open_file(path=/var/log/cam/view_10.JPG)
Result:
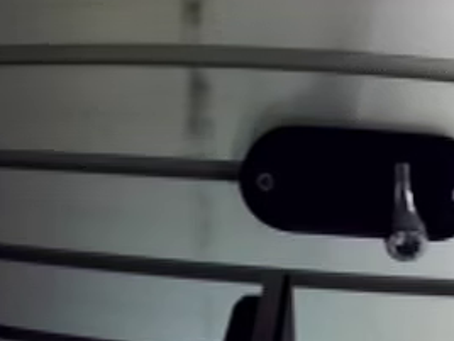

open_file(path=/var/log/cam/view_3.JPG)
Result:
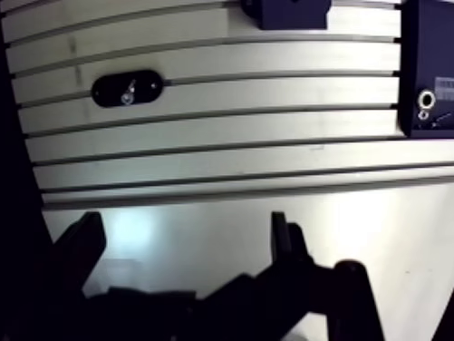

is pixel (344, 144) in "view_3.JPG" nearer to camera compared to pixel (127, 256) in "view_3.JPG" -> Yes.
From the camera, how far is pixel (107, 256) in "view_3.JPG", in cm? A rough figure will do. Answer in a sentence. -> The camera is separated from pixel (107, 256) in "view_3.JPG" by 57 centimeters.
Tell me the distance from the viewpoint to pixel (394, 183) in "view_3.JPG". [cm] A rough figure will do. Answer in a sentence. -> The range from the camera to pixel (394, 183) in "view_3.JPG" is 52 centimeters.
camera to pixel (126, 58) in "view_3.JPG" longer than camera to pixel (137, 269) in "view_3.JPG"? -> No.
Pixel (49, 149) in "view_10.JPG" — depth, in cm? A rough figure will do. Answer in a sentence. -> The z-distance from the camera to pixel (49, 149) in "view_10.JPG" is 30 centimeters.
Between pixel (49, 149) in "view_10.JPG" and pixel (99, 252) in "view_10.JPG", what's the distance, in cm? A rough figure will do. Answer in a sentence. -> The vector from pixel (49, 149) in "view_10.JPG" to pixel (99, 252) in "view_10.JPG" has a length of 5 centimeters.
